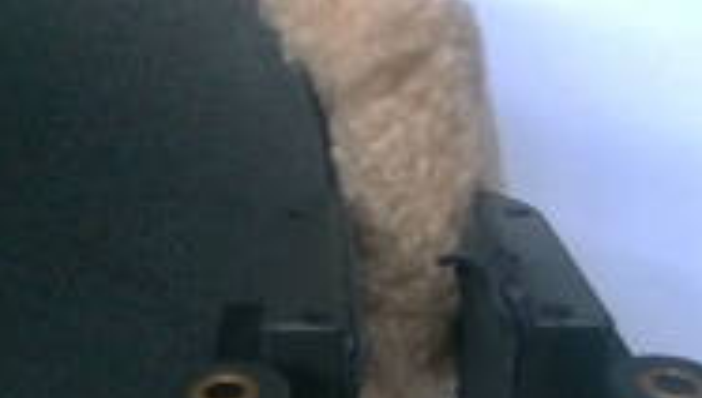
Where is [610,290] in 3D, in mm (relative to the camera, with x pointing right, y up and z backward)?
(49, -18, -157)

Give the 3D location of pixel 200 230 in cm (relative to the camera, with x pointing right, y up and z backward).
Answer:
(-2.0, -0.4, -10.9)

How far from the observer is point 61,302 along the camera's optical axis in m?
0.12

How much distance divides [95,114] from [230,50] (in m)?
0.02

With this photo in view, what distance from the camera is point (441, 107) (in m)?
0.10

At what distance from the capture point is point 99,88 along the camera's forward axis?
0.11 meters

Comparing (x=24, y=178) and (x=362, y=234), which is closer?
(x=362, y=234)

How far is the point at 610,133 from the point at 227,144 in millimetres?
95

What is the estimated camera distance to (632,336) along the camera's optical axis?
15.3 centimetres

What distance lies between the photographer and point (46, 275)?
0.394 ft

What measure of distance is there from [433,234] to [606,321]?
2.7 cm

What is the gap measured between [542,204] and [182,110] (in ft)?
0.28

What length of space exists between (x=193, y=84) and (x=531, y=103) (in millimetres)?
92

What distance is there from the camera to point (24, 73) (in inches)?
4.51

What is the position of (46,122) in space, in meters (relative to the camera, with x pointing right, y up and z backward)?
(-0.043, 0.011, -0.115)

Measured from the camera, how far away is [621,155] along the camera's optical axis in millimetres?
168

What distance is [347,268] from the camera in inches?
3.31

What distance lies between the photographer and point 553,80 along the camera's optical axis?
178mm

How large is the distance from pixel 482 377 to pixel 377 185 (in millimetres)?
26
